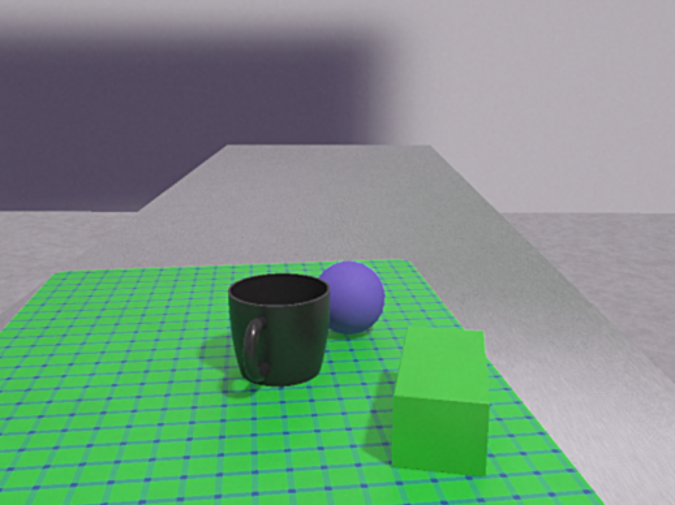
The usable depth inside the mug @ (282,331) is 61 mm.
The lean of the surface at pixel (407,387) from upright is 90°.
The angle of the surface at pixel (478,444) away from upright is 0°.
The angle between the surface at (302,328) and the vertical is 3°.
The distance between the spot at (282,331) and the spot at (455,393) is 148 mm.
